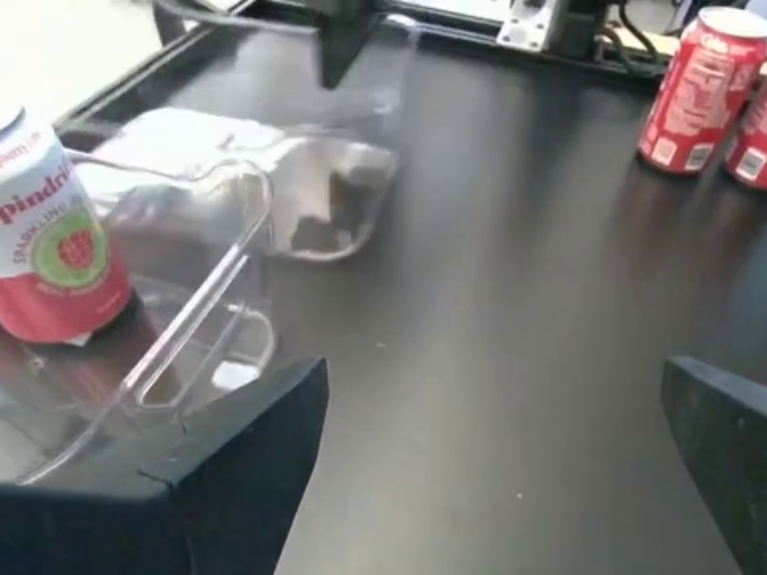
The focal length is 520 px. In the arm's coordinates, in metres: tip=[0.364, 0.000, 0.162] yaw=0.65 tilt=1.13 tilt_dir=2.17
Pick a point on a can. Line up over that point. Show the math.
Can: pixel (35, 224)
Where the gripper would land: below the picture
Gap right in the picture ≈ -0.194 m
Gap up in the picture ≈ 0.123 m
Picture right, in the arm's axes = (cos(yaw), sin(yaw)) = (cos(0.65), sin(0.65)) = (0.796, 0.605)
Picture up, in the arm's axes = (-sin(yaw), cos(yaw)) = (-0.605, 0.796)
Move = gap right · picture right + gap up · picture up = -0.194 · (0.796, 0.605) + 0.123 · (-0.605, 0.796) = (-0.229, -0.019) m
Goal = tip + move = (0.364, 0.000) + (-0.229, -0.019) = (0.135, -0.019) m
Length of the move = √((-0.229)² + (-0.019)²) = 0.230 m
Lined up before the move (within 0.02 m)? 0.230 ≥ 0.02, so no
